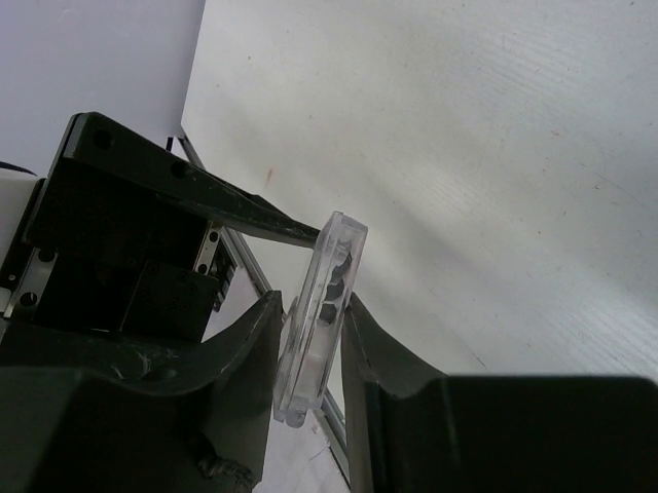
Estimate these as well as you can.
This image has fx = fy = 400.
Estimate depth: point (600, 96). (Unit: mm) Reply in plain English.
The depth of point (600, 96) is 211 mm.
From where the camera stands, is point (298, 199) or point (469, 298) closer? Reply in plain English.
Looking at point (298, 199) and point (469, 298), what sits nearer the lens is point (469, 298).
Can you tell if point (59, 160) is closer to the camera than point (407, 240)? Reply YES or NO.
YES.
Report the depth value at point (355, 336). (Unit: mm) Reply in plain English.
The distance from the camera to point (355, 336) comes out to 97 mm.
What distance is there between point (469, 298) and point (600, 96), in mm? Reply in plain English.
The distance from point (469, 298) to point (600, 96) is 140 mm.
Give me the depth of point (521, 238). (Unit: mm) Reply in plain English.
From where the picture was taken, point (521, 238) is about 246 mm away.
